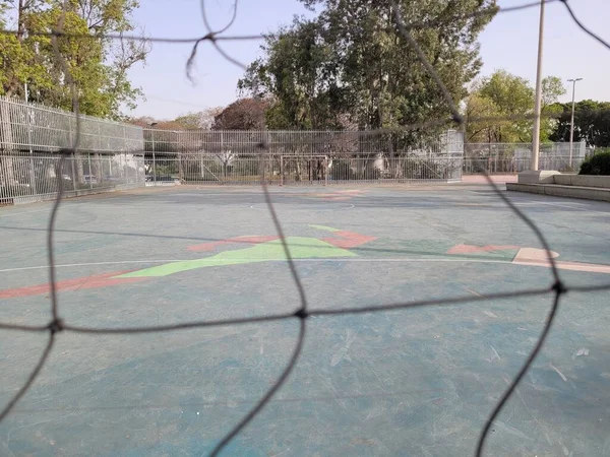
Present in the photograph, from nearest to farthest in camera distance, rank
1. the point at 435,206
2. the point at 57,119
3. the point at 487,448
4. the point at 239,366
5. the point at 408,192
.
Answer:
the point at 487,448 → the point at 239,366 → the point at 435,206 → the point at 57,119 → the point at 408,192

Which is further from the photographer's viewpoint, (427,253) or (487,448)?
(427,253)

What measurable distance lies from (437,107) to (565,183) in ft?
29.5

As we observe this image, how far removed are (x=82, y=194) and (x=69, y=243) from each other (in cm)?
1022

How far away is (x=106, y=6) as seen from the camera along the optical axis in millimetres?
16453

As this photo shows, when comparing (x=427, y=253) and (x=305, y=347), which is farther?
(x=427, y=253)

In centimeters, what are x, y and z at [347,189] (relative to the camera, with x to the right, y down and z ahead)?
(162, -150, 1775)

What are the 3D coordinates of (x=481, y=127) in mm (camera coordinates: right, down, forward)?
(11691, -6704, 30656)

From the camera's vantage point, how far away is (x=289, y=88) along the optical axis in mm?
22094

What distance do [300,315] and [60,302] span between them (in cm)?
208

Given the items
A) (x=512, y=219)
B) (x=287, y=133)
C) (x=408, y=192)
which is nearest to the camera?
(x=512, y=219)

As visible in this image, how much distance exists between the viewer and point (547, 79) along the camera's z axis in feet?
108

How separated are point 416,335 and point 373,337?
10.2 inches

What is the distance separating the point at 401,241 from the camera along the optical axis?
5910 mm

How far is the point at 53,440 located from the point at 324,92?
22231mm

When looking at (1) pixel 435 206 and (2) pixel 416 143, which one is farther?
(2) pixel 416 143

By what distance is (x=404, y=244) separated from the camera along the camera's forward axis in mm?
5676

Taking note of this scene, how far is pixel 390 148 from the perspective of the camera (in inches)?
875

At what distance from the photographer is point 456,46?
21.6 metres

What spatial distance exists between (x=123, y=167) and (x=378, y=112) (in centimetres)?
1143

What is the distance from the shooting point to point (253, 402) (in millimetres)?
2025

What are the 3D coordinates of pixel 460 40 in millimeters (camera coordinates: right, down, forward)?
(7259, -8830, 21656)

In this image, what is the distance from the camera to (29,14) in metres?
13.7
